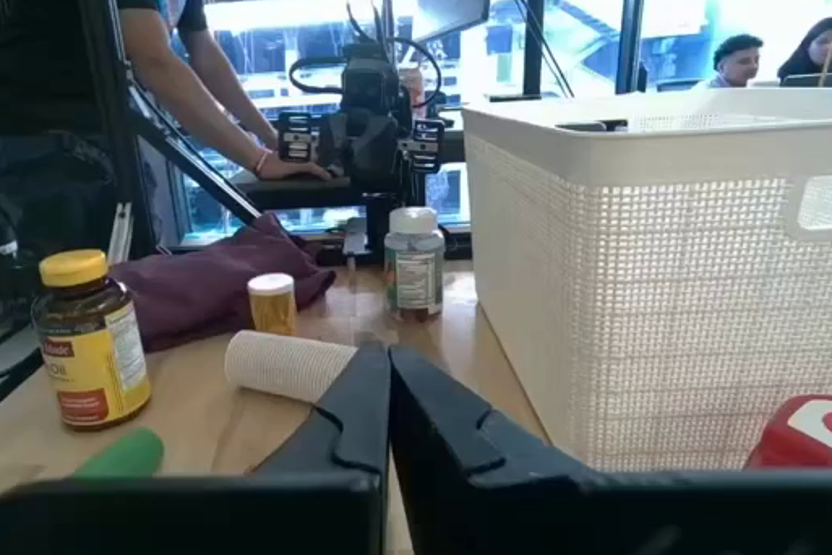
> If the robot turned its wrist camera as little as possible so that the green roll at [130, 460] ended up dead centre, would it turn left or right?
left
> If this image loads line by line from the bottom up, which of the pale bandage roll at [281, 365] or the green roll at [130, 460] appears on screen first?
the green roll
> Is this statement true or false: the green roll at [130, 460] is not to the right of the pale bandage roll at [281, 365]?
true
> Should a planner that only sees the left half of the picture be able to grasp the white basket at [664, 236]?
no
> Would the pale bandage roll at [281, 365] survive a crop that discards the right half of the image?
yes
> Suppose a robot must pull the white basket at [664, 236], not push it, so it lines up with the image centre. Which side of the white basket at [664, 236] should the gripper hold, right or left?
left
